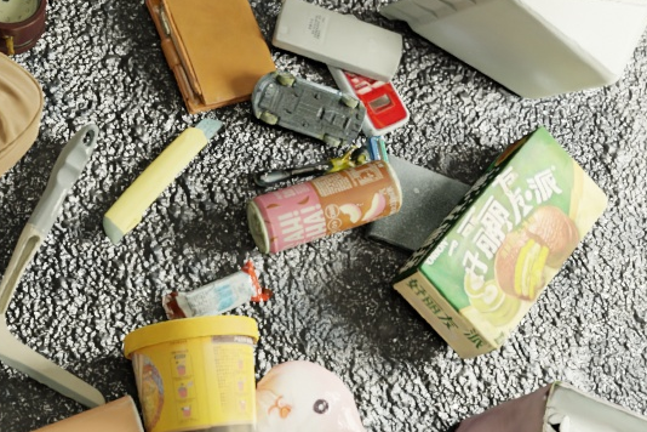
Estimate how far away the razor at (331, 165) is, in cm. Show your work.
Edge pixels: (254, 179), (385, 146)
Physical size parallel to the image plane ≈ 13.8 cm
Size in the image = √((385 - 254)² + (179 - 146)²) = 135 px
Focal length ≈ 1110 px
Distance from the camera = focal length × physical size / size in the image = 1110 × 13.8 / 135 = 113.5 cm
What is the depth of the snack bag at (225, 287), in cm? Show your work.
Edge pixels: (169, 318), (259, 279)
Physical size parallel to the image plane ≈ 9.4 cm
Size in the image = √((259 - 169)² + (318 - 279)²) = 98 px
Distance from the camera = focal length × physical size / size in the image = 1110 × 9.4 / 98 = 106.5 cm
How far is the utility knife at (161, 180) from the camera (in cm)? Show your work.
Edge pixels: (211, 117), (106, 236)
Physical size parallel to the image plane ≈ 15.4 cm
Size in the image = √((211 - 106)² + (236 - 117)²) = 159 px
Distance from the camera = focal length × physical size / size in the image = 1110 × 15.4 / 159 = 107.5 cm
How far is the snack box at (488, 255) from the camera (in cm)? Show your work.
Edge pixels: (576, 161), (432, 328)
Physical size parallel to the image plane ≈ 22.6 cm
Size in the image = √((576 - 432)² + (328 - 161)²) = 221 px
Distance from the camera = focal length × physical size / size in the image = 1110 × 22.6 / 221 = 113.5 cm
